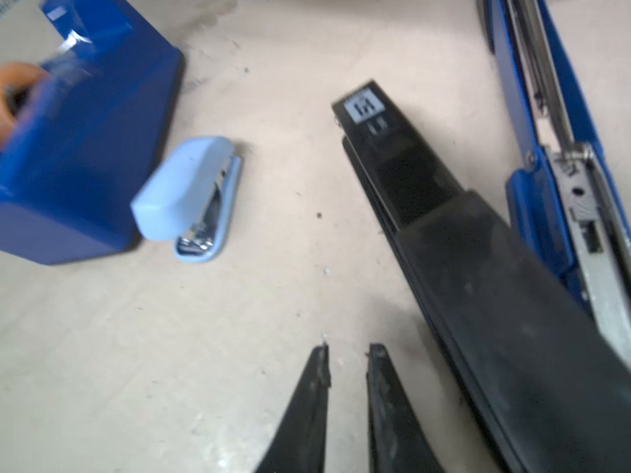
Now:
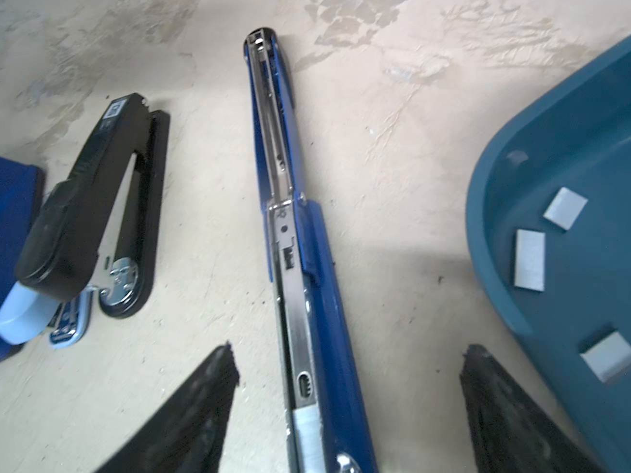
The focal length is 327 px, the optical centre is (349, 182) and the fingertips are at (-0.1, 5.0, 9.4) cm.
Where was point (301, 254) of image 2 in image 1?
[617, 235]
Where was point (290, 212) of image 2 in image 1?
[586, 171]
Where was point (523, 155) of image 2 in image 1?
out of view
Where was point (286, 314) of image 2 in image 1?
[598, 322]
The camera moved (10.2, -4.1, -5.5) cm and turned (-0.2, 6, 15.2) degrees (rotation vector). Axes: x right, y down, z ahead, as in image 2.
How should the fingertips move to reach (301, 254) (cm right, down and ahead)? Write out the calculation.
Same point in image 1: (617, 235)
Lens distortion: small
Without the rotation = (617, 235) rotated by (0.2, -6, -15.2) degrees = (568, 168)
Shift in x = 568 − 301 = 267 px
Pixels from centre = 568 − 349 = 219 px
Depth = (focal length × move right − pixels from centre × move ahead) / shift = (327 × 10.2 − 219 × (-5.5)) / 267 = (3335.4 − (-1204.5)) / 267 = 4539.9 / 267 = 17.0 cm
Right of the camera ≈ -2.5 cm
Down from the camera ≈ 3.5 cm
From the fingertips = (right, down, depth) − fingertips = (-2.5, 3.5, 17.0) − (-0.1, 5.0, 9.4) = (-2.4, -1.5, 7.6) cm
If I closed now, would that point be between the fingertips? no
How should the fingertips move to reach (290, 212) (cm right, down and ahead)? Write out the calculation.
Same point in image 1: (586, 171)
Lens distortion: small
Without the rotation = (586, 171) rotated by (0.2, -6, -15.2) degrees = (527, 117)
Shift in x = 527 − 290 = 237 px
Pixels from centre = 527 − 349 = 178 px
Depth = (focal length × move right − pixels from centre × move ahead) / shift = (327 × 10.2 − 178 × (-5.5)) / 237 = (3335.4 − (-979)) / 237 = 4314.4 / 237 = 18.2 cm
Right of the camera = (x − centre x) × depth / focal length = (290 − 349) × 18.2 / 327 = -3.3 cm
Down from the camera = (y − centre y) × depth / focal length = (212 − 182) × 18.2 / 327 = 1.7 cm
From the fingertips = (right, down, depth) − fingertips = (-3.3, 1.7, 18.2) − (-0.1, 5.0, 9.4) = (-3.2, -3.3, 8.8) cm
If I closed now, would that point be between the fingertips? no
